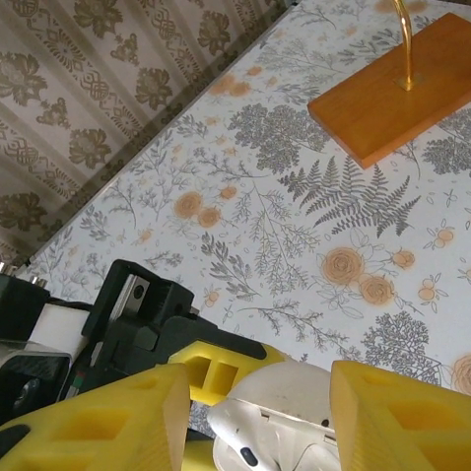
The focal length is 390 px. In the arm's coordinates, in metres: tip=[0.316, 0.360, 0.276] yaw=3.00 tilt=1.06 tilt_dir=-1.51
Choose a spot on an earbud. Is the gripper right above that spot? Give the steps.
Earbud: pixel (234, 419)
Spot straight below the gripper: (288, 398)
Offset right in the picture ≈ -0.017 m
Offset up in the picture ≈ -0.004 m
Picture right, in the arm's axes = (cos(yaw), sin(yaw)) = (cos(3.00), sin(3.00)) = (-0.990, 0.141)
Picture up, in the arm's axes = (-sin(yaw), cos(yaw)) = (-0.141, -0.990)
Move = offset right × picture right + offset up × picture up = -0.017 × (-0.990, 0.141) + (-0.004) × (-0.141, -0.990) = (0.017, 0.002) m
New position = tip + move = (0.316, 0.360) + (0.017, 0.002) = (0.333, 0.362) m
Distance to move = √(0.017² + 0.002²) = 0.017 m
Lined up (within 0.02 m)? 0.017 < 0.02, so yes
